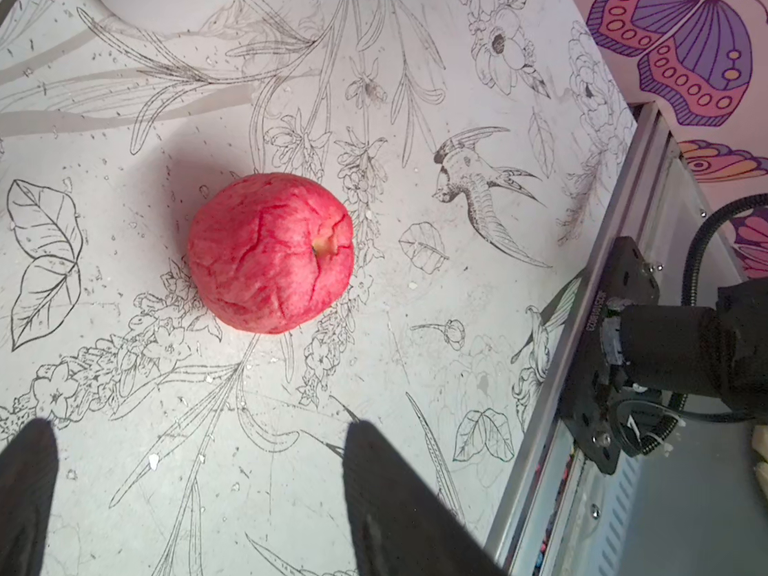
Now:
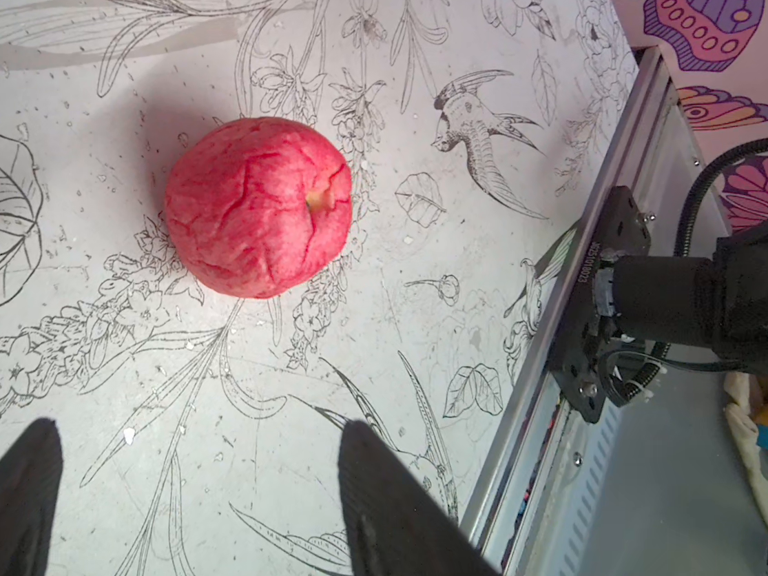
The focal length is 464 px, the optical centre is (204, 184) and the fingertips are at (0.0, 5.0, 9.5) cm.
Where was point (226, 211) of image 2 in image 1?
[243, 254]
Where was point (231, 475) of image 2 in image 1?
[247, 505]
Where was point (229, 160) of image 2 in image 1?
[245, 210]
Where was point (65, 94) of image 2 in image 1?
[103, 152]
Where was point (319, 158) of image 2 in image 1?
[323, 209]
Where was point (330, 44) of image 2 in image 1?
[334, 106]
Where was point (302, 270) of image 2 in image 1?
[310, 307]
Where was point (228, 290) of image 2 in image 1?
[244, 325]
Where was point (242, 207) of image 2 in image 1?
[256, 251]
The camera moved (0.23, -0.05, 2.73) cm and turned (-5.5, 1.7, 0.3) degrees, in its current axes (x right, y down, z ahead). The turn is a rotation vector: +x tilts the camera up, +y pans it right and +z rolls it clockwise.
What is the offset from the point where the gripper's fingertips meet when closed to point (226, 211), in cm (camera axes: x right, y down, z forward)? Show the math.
Same point in image 1: (243, 254)
Lens distortion: small
Corrected for the turn = (243, 254) rotated by (5.5, -1.7, -0.3) degrees = (229, 209)
Parallax in x = 229 − 226 = 3 px, too small to triangulate
Depth by eye ≈ 16.3 cm
Right of the camera = (x − centre x) × depth ÷ focal length = (226 − 204) × 16.3 ÷ 464 = 0.8 cm
Down from the camera = (y − centre y) × depth ÷ focal length = (211 − 184) × 16.3 ÷ 464 = 0.9 cm
From the fingertips = (right, down, depth) − fingertips = (0.8, 0.9, 16.3) − (0.0, 5.0, 9.5) = (0.8, -4.1, 6.8) cm
Between the fingers? no
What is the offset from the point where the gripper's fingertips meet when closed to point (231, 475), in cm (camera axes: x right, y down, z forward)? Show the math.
Same point in image 1: (247, 505)
Lens distortion: small
Corrected for the turn = (247, 505) rotated by (5.5, -1.7, -0.3) degrees = (233, 442)
Parallax in y = 442 − 475 = -33 px
Pixels from centre = 442 − 184 = 258 px
Depth = (focal length × move down − pixels from centre × move ahead) ÷ parallax = (464 × (-0.05) − 258 × 2.73) ÷ (-33) = (-23.2 − 704.34) ÷ (-33) = -727.54 ÷ (-33) = 22.0 cm
Right of the camera ≈ 1.3 cm
Down from the camera ≈ 12.9 cm
From the fingertips = (right, down, depth) − fingertips = (1.3, 12.9, 22.0) − (0.0, 5.0, 9.5) = (1.3, 7.9, 12.5) cm
Between the fingers? no
